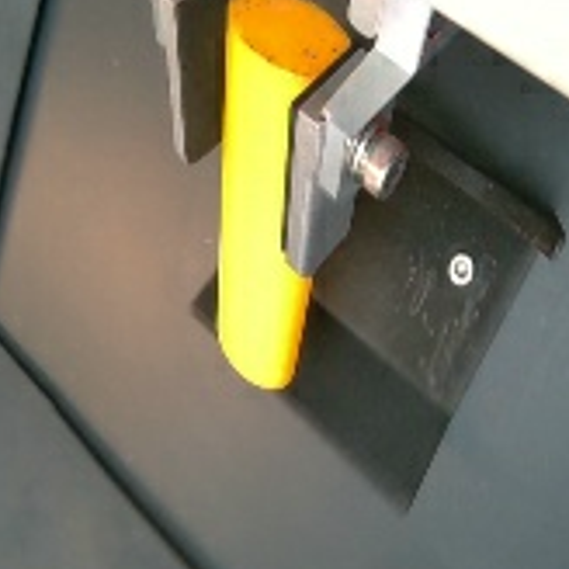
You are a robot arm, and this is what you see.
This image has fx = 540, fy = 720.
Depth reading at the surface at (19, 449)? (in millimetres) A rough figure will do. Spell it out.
Three hundred thirty-seven millimetres

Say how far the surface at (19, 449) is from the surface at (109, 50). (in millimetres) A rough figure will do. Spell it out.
One hundred ninety-nine millimetres

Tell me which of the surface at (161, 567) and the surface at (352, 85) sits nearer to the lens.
The surface at (352, 85)

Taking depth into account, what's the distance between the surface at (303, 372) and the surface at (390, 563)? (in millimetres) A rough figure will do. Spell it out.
Ninety millimetres

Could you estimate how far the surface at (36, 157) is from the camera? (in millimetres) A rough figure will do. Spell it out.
Three hundred thirty-nine millimetres

